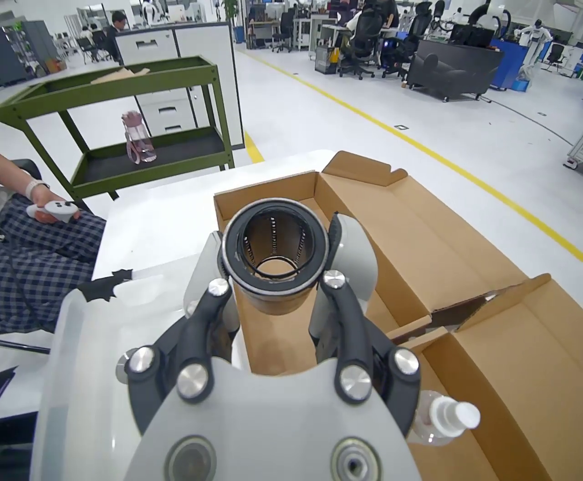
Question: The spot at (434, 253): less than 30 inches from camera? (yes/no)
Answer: yes

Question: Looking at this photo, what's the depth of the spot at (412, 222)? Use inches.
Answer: 16.3 inches

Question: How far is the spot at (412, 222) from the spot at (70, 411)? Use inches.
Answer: 23.5 inches

